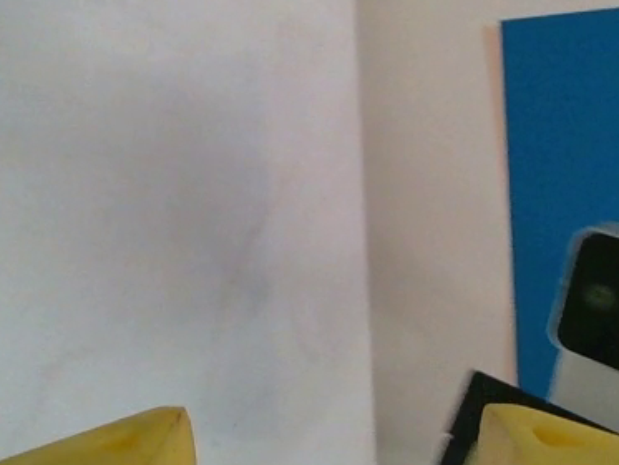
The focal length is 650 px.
Give me the range from the camera to pixel (130,137). Give it in centimetres. Answer: approximately 24.4 centimetres
If I'm looking through this camera, how far away is pixel (589,279)? Give it in centimetres. Answer: approximately 20.2 centimetres
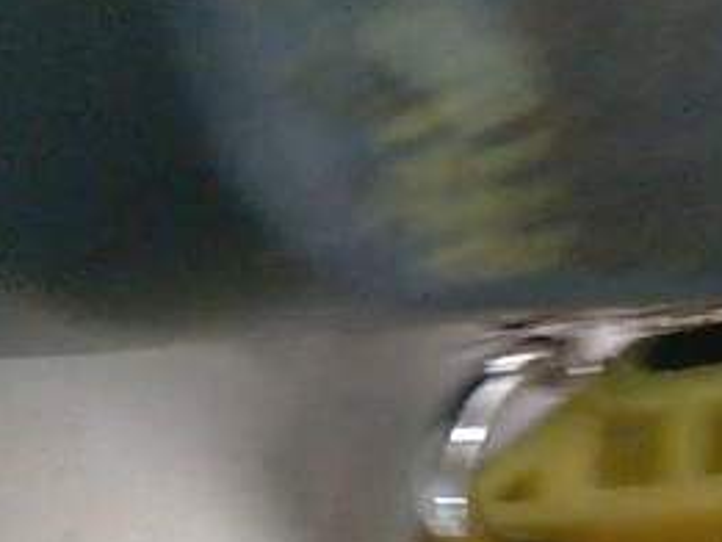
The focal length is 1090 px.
Give me the range from the camera to pixel (128,382). Give it in centimetres. Answer: approximately 12.7 centimetres
If I'm looking through this camera, how far away is pixel (65,369)? Give it in centimetres. Answer: approximately 12.0 centimetres
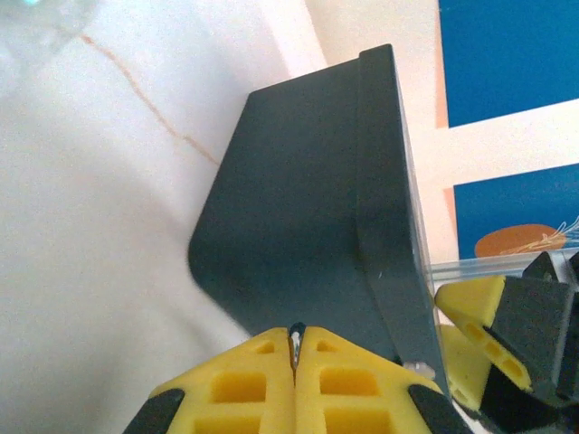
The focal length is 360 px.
Give me the range from the camera to pixel (408,54). Give it in centimetres. Answer: approximately 40.7 centimetres
If I'm looking through this camera, how far away is pixel (204,19)? Give it in centimetres. Answer: approximately 16.0 centimetres
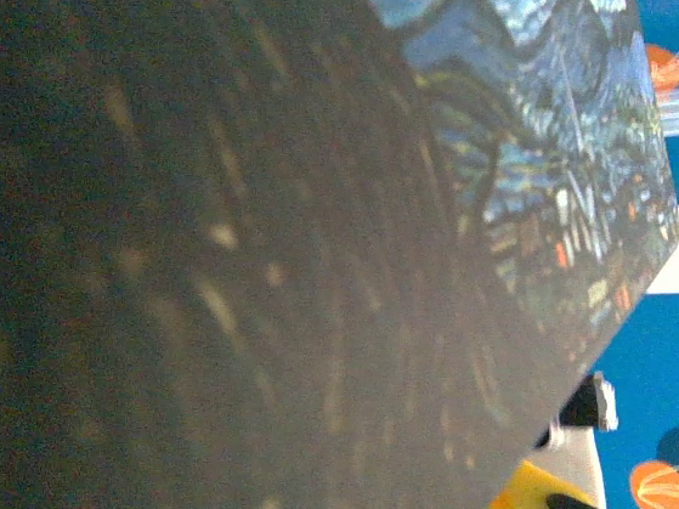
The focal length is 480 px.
Give me the range from the camera to pixel (578,474). Give it in centimetres. Answer: approximately 19.3 centimetres
If I'm looking through this camera, how far away is pixel (634,495)? Give it in centimetres. Answer: approximately 52.5 centimetres
